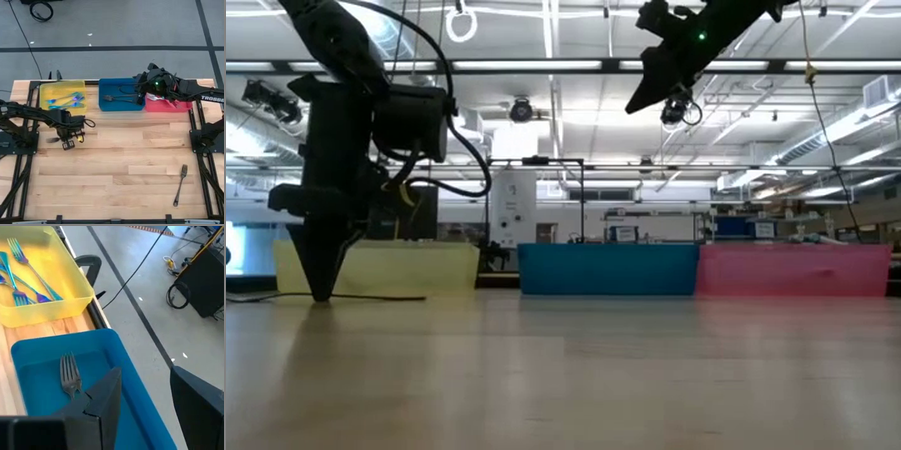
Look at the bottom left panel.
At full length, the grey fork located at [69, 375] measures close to 7.4 cm.
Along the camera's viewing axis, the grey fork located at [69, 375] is 36.5 cm out.
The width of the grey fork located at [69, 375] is 3.4 cm.
